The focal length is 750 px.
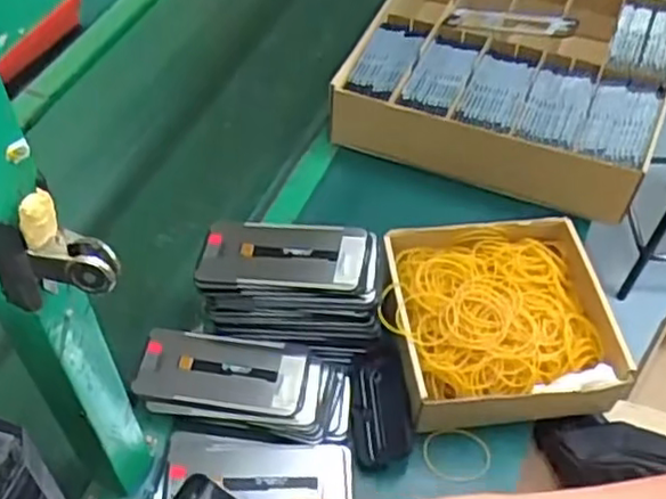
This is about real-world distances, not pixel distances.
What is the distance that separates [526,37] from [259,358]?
539 millimetres

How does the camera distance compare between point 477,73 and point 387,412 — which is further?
point 477,73

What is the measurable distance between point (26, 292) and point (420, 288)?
401mm

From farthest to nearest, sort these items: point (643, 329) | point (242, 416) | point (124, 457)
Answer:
point (643, 329) → point (242, 416) → point (124, 457)

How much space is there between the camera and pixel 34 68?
3.857 feet

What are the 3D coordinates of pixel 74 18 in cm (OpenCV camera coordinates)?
(-37.2, -33.2, 107.3)

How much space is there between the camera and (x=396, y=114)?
873 millimetres

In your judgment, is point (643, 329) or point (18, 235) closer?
point (18, 235)

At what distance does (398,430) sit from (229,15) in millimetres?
672

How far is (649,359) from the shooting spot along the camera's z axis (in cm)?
134.0

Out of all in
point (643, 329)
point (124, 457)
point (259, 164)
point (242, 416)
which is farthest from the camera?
point (643, 329)

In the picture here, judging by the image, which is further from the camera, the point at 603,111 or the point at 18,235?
the point at 603,111

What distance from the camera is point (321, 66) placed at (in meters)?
1.156

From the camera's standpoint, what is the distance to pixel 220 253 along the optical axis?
722 mm

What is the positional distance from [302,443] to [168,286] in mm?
254

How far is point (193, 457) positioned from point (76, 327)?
0.588ft

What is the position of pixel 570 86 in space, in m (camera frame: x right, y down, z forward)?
(0.281, -0.193, 0.914)

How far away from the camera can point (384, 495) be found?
65.8 cm

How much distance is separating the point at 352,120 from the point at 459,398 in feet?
1.250

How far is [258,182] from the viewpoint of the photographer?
1.035 metres

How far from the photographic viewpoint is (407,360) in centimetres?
68.3

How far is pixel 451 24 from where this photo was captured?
0.990 metres

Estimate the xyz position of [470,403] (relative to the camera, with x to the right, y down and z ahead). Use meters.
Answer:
(0.119, 0.134, 0.651)
